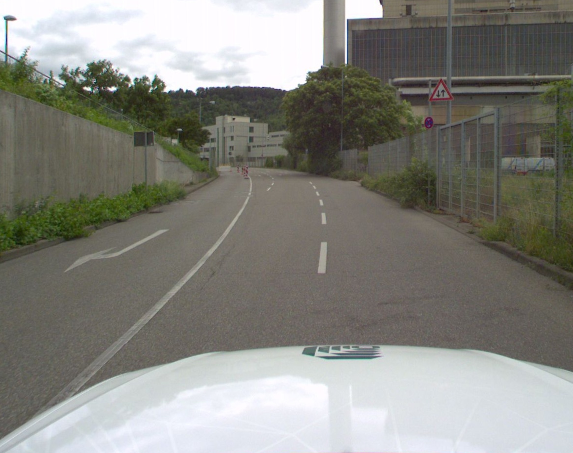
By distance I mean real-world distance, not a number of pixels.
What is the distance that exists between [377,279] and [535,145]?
394cm

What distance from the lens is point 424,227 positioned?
37.8 feet

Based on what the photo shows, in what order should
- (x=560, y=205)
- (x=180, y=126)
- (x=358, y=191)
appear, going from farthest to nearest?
1. (x=180, y=126)
2. (x=358, y=191)
3. (x=560, y=205)

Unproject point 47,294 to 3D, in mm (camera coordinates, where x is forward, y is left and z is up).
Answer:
(6440, 2924, -796)

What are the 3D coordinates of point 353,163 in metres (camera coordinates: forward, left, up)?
(40.41, -5.98, 5.45)

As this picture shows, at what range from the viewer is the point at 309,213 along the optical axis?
1544 centimetres

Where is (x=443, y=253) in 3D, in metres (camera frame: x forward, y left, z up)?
(8.02, -2.73, -0.45)

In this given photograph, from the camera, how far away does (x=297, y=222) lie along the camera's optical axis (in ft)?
42.0

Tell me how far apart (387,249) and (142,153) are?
17.3 m

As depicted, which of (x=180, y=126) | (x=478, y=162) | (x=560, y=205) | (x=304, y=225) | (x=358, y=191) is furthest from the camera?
(x=180, y=126)

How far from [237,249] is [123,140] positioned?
43.1ft

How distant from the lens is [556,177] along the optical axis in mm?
7022

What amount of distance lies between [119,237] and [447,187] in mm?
9088

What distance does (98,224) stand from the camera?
13264mm

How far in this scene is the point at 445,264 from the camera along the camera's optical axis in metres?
7.18

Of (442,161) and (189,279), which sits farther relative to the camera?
(442,161)

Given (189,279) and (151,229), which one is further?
(151,229)

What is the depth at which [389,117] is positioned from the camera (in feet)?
160

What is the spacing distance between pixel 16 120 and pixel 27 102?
2.42 feet

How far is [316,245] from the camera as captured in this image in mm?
9106

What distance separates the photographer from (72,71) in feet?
103

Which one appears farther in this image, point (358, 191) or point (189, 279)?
point (358, 191)

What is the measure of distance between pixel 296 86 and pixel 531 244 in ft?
144
